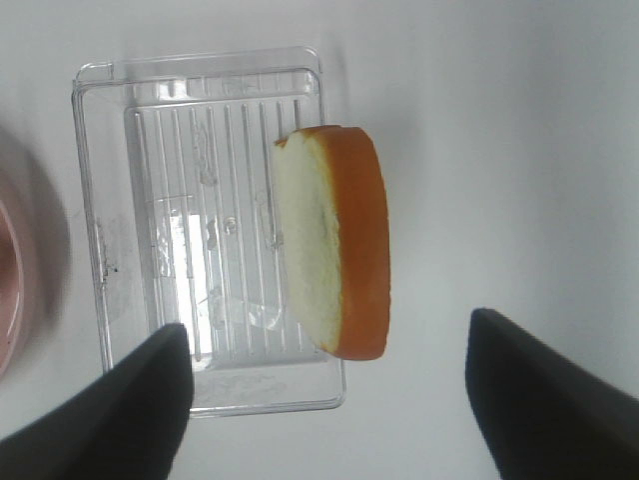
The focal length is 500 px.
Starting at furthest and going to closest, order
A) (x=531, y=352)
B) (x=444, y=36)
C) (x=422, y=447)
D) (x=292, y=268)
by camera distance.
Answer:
(x=422, y=447), (x=444, y=36), (x=292, y=268), (x=531, y=352)

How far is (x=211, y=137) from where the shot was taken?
1.035 ft

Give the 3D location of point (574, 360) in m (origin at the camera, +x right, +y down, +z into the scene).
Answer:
(0.165, 0.090, 0.326)

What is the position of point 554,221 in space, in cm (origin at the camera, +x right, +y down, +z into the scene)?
(14.9, 0.0, 31.8)

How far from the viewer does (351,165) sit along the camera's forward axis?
0.603 ft

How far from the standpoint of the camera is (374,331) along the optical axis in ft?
0.617

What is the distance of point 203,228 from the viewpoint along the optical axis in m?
0.321

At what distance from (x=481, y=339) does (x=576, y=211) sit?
247mm

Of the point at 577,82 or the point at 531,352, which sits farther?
the point at 577,82

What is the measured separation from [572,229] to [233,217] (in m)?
0.216

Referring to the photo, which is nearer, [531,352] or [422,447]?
[531,352]

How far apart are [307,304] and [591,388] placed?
0.170m

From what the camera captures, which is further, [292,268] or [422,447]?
[422,447]

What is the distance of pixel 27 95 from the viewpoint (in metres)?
0.314

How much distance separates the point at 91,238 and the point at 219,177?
0.298ft

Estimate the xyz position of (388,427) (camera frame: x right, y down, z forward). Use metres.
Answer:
(0.046, 0.135, 0.331)

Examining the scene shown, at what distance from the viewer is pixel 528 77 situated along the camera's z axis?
1.020ft

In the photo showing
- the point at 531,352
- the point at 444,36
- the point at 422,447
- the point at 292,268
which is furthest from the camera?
the point at 422,447

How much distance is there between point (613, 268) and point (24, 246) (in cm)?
36.1

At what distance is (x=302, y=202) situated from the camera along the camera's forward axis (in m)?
0.237

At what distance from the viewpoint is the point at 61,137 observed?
1.037ft

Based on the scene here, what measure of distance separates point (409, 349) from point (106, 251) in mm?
206

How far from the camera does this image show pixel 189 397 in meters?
0.118
